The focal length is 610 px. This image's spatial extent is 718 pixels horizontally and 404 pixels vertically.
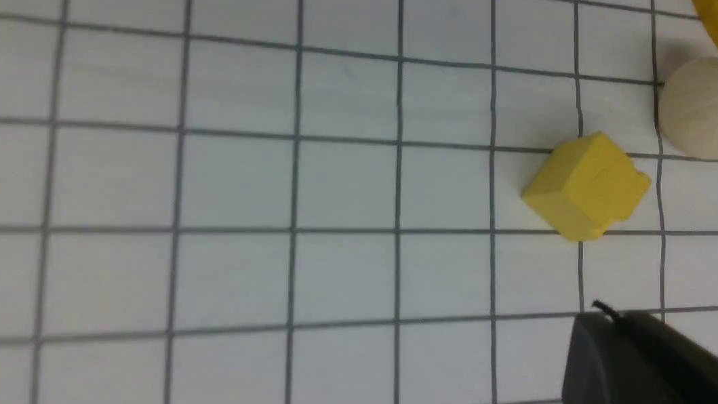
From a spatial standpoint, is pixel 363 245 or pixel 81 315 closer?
pixel 81 315

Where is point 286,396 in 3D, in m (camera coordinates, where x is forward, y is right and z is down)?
(0.258, -0.030, 0.082)

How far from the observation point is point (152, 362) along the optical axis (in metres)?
0.246

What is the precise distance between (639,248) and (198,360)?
0.220m

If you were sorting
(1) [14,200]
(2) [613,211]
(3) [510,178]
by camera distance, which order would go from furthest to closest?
1. (3) [510,178]
2. (2) [613,211]
3. (1) [14,200]

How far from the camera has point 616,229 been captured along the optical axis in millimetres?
308

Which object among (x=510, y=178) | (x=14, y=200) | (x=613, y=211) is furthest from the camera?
(x=510, y=178)

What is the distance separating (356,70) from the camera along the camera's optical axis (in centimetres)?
28.1

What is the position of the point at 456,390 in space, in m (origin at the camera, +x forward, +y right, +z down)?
(0.277, 0.044, 0.086)

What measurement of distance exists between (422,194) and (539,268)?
0.069m

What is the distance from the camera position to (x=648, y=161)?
0.317 metres

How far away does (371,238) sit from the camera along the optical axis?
0.275 m

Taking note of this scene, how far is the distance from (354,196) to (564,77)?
0.417 ft

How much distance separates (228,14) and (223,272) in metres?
0.112

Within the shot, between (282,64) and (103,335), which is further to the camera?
(282,64)

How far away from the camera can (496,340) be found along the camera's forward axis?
0.935 ft

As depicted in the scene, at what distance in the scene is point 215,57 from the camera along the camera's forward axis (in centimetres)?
26.5

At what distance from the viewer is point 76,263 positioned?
24.3 cm

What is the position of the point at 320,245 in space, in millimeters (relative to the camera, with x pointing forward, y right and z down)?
(268, -17, 19)

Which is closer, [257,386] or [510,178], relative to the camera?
[257,386]

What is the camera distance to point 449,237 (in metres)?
0.284

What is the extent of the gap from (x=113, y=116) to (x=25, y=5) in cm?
5.5

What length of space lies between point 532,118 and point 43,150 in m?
0.219
